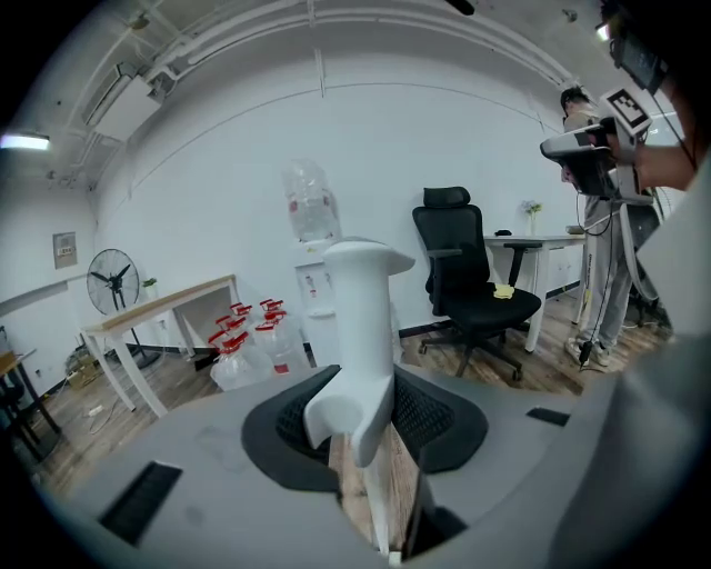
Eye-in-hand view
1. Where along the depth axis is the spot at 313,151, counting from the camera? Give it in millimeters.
It's about 982 mm away.
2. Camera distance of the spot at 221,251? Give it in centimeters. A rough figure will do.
I'd say 110 cm.
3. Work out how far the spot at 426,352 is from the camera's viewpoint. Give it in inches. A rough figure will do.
Its depth is about 43 in.
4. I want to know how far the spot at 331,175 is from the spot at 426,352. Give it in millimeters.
The distance is about 1401 mm.
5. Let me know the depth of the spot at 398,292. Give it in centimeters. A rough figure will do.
About 125 cm.
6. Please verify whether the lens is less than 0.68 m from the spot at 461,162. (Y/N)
N
